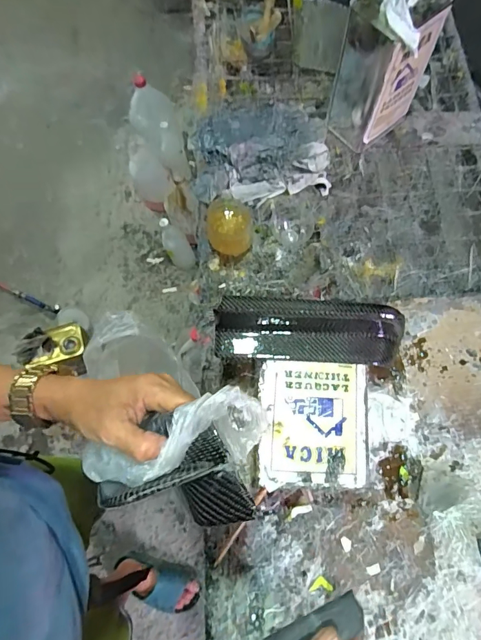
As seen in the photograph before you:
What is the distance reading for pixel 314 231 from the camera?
0.79 meters

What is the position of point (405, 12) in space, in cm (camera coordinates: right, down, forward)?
(25.3, -45.6, 61.9)

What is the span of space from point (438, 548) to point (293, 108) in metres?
0.85

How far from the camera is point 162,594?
3.764 ft

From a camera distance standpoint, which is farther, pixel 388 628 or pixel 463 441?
pixel 463 441

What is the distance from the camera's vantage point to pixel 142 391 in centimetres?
34.4

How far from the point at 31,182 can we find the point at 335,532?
1.71 meters

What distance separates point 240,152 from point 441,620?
2.741ft

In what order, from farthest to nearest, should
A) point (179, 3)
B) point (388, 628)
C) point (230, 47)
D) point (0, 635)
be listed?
point (179, 3) → point (230, 47) → point (388, 628) → point (0, 635)

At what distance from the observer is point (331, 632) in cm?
28.0

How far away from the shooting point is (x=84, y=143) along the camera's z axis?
71.58 inches

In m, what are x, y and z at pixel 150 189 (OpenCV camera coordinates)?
(-0.311, -0.476, 1.651)

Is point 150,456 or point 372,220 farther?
point 372,220

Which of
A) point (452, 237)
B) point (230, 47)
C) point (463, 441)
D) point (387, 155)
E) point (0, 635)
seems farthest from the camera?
point (230, 47)

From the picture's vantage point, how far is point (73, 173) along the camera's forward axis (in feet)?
5.74

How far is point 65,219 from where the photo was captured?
5.598 feet

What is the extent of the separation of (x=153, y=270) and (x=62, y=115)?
0.82 metres

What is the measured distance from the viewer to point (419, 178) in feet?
2.70

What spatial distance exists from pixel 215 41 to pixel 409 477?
98.2 cm

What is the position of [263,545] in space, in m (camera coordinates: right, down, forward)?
(0.038, 0.325, 0.587)

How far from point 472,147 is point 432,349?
18.13 inches

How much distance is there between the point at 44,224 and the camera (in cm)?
170.5

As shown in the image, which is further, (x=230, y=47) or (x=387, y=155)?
(x=230, y=47)
